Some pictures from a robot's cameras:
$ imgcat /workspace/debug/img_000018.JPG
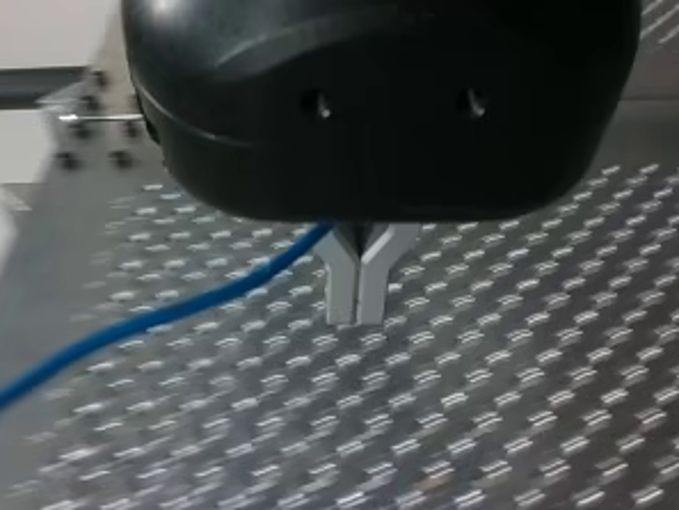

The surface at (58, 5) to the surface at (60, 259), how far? 142.9cm
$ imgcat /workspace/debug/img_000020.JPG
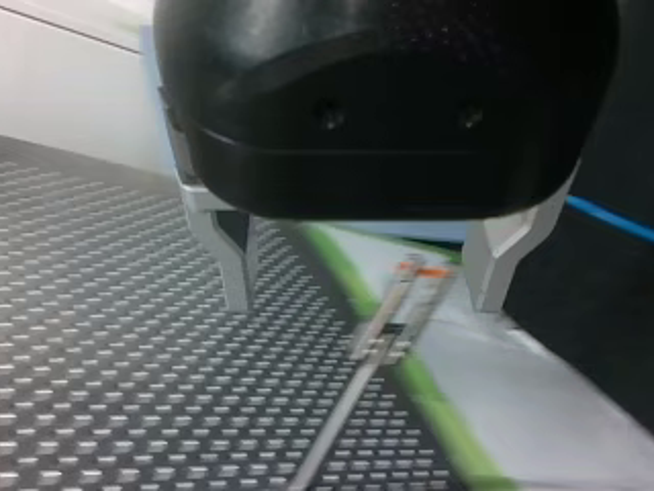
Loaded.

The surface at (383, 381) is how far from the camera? 52.7cm
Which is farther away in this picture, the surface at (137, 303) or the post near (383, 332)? The surface at (137, 303)
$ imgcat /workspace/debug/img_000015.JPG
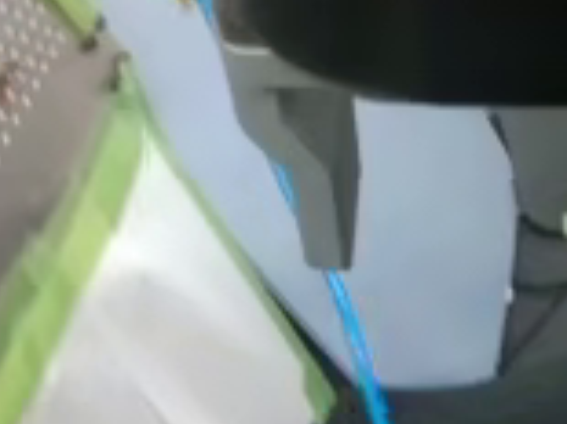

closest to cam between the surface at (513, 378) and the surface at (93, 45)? The surface at (93, 45)
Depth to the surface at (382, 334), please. 97.0cm
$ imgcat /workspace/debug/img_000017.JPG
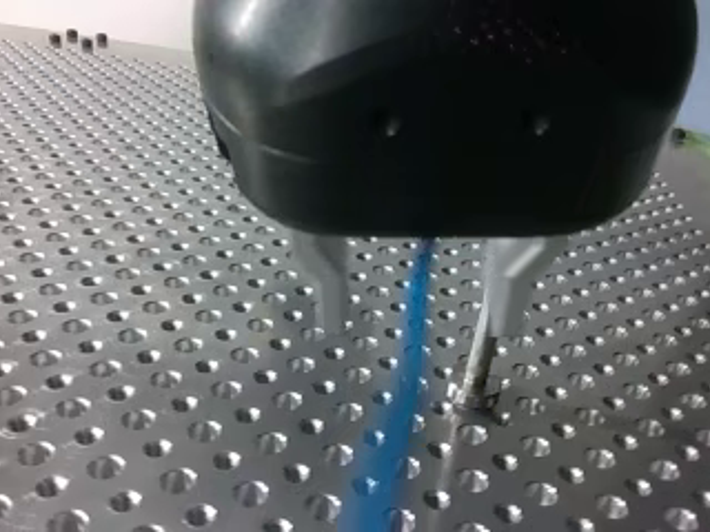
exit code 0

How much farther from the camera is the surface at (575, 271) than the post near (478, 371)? 10.4cm
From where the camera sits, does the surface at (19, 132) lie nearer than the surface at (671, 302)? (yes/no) No
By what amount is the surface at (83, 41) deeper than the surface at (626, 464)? 41.7cm
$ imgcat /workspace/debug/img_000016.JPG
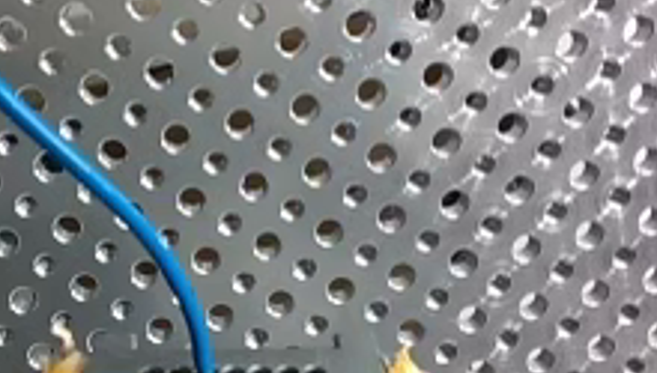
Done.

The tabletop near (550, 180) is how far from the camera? 29.2cm
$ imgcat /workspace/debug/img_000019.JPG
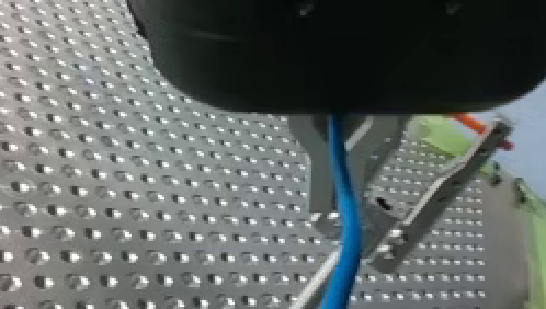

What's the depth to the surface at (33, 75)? 39.0cm
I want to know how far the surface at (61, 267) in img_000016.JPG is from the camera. 27.6cm
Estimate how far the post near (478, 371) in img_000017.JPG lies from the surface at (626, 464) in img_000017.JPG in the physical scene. 5.3cm
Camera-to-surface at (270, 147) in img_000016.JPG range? 28.1cm
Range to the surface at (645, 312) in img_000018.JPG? 29.9cm
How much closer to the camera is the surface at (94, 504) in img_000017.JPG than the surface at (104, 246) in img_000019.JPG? 13.9cm
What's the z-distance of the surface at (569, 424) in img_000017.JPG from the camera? 22.1cm
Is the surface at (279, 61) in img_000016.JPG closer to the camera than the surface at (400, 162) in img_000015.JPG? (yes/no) Yes
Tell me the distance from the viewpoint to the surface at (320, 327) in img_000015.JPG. 90.7cm
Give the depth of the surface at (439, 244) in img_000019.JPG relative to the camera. 48.0cm
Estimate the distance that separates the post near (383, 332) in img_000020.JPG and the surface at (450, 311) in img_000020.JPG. 47.7cm
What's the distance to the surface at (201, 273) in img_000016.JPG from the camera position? 28.3cm
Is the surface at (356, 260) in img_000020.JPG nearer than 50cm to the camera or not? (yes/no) No
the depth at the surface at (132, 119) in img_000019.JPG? 40.5cm
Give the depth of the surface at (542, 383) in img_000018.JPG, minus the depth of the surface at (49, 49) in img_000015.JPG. -39.3cm
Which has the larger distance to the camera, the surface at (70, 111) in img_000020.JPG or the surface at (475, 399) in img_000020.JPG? The surface at (70, 111) in img_000020.JPG
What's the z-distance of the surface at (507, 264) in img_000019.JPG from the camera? 51.2cm
